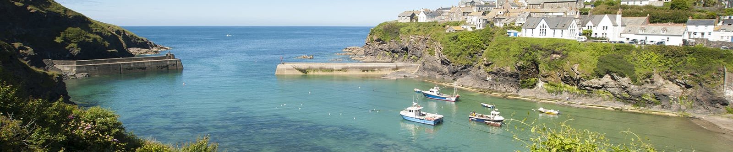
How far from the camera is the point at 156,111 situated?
49688 millimetres

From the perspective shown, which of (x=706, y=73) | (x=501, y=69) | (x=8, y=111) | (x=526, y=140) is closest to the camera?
(x=8, y=111)

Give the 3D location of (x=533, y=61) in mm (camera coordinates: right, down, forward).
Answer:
(23242, -1982, 63219)

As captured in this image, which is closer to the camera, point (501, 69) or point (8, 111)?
point (8, 111)

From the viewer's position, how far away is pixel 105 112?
23922 mm

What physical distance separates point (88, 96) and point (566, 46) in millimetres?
63346

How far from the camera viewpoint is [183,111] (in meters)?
49.9

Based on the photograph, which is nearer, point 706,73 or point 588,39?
point 706,73

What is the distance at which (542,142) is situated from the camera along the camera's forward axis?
16.2m

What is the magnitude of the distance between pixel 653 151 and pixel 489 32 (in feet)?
209

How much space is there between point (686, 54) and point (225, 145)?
51820mm

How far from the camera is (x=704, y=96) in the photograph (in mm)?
49625

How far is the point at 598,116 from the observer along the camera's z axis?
48.8 metres

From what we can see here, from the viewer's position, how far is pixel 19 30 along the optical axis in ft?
261

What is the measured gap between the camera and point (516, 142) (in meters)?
39.7

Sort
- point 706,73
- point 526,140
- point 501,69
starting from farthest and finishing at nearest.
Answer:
point 501,69, point 706,73, point 526,140

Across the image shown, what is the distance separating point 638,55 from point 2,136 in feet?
200

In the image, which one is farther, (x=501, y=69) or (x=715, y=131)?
(x=501, y=69)

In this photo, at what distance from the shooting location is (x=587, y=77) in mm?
56156

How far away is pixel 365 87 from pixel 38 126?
1962 inches

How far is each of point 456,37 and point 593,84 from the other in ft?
89.8

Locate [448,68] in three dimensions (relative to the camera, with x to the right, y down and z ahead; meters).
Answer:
(13.81, -1.24, 76.50)

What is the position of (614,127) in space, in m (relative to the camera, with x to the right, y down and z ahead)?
(24.29, 5.07, 44.34)
